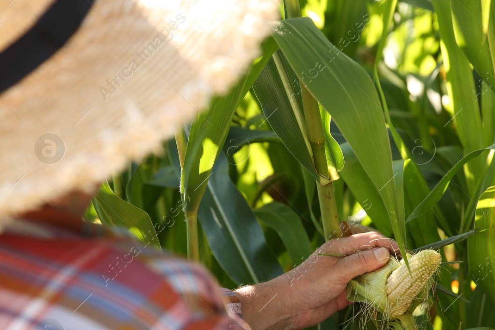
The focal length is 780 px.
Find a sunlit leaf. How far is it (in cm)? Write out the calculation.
Pixel: (344, 103)
Edges: (296, 19), (405, 244)
Size in pixels = sqrt((405 - 296)^2 + (244 - 19)^2) = 250 px
Real size ≈ 26.2 cm
Depth = focal length * real size / size in pixels = 780 * 26.2 / 250 = 81.7 cm
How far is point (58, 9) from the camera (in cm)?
61.5
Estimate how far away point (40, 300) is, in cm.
59.4
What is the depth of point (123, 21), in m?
0.643
